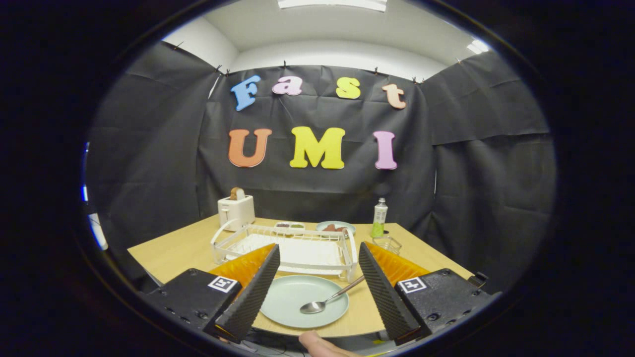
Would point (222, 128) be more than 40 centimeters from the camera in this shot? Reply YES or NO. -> YES
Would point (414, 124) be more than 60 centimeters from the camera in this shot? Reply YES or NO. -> YES
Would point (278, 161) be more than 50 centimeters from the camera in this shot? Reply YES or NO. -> YES
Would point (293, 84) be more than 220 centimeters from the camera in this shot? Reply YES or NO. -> NO
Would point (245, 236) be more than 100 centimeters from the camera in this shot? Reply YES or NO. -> NO
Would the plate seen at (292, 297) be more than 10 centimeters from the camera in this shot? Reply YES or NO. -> YES
